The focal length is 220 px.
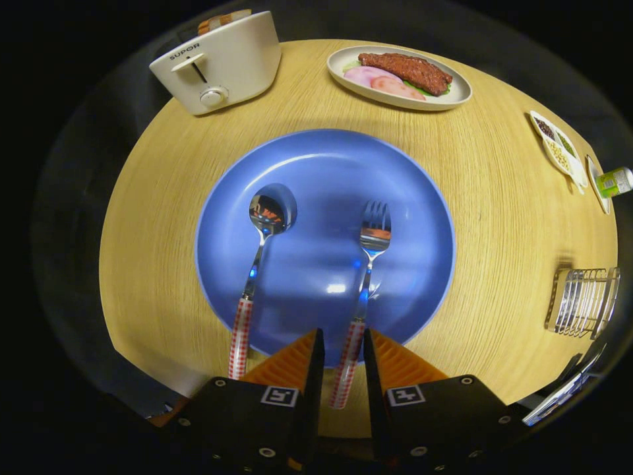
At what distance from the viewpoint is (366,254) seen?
0.547 feet

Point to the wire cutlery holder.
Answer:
(583,301)

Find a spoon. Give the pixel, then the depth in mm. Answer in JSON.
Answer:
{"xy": [260, 244], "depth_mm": 168}

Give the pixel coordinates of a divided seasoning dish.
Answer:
(558, 151)

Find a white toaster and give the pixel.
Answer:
(217, 63)

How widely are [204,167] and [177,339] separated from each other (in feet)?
0.749

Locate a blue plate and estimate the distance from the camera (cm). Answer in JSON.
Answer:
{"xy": [326, 165], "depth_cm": 17.8}

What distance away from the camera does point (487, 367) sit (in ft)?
0.449

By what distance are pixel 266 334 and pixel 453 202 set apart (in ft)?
0.706

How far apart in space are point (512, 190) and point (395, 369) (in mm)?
239

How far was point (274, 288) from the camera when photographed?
17.2cm

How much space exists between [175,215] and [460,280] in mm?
301

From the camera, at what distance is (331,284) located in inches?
6.60

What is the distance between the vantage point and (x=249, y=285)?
0.145 metres

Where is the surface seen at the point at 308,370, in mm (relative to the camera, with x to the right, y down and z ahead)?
(-7, 75, 88)

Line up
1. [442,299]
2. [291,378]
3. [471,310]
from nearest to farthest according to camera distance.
1. [291,378]
2. [442,299]
3. [471,310]

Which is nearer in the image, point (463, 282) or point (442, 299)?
point (442, 299)

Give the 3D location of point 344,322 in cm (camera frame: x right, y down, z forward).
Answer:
(2.1, 7.8, 16.0)

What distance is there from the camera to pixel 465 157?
174 mm

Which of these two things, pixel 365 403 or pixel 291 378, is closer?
pixel 291 378

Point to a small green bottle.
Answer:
[617,181]

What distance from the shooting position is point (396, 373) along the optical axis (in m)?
0.078

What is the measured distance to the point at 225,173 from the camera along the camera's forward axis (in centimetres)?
16.2
